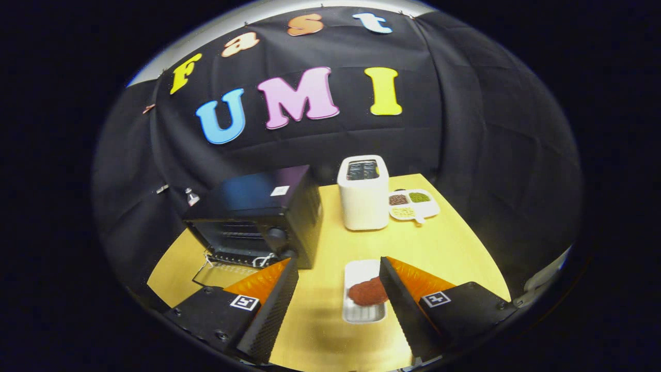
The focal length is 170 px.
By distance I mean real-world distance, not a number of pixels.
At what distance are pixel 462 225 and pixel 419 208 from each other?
13.8cm

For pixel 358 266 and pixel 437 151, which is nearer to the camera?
pixel 358 266

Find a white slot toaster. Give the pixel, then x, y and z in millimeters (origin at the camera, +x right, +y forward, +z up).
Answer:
[363, 192], at (62, 371, 0)

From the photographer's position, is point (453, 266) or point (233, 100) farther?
point (233, 100)

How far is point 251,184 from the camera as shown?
1.305ft

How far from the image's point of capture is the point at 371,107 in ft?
2.242

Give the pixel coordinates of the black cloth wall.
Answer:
(490, 128)

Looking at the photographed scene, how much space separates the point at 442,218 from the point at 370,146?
538mm

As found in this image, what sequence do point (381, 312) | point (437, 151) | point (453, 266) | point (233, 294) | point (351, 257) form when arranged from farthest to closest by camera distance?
point (437, 151) > point (351, 257) > point (453, 266) > point (381, 312) > point (233, 294)

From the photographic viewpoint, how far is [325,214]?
525 mm

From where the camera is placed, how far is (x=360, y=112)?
69.8 cm

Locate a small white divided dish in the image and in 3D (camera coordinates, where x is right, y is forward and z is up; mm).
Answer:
[415,204], at (229, 448, -39)

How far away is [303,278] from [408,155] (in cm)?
79.6

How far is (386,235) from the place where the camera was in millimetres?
387

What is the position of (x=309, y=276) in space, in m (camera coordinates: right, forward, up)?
(-0.058, 0.323, -0.207)

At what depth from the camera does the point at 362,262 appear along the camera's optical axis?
0.324 metres

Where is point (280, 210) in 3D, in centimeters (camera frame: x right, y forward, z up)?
(-9.3, 27.1, -3.3)

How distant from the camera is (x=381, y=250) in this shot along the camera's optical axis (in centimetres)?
34.8

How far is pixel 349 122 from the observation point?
0.723 meters

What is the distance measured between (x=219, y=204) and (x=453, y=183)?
104.1 centimetres
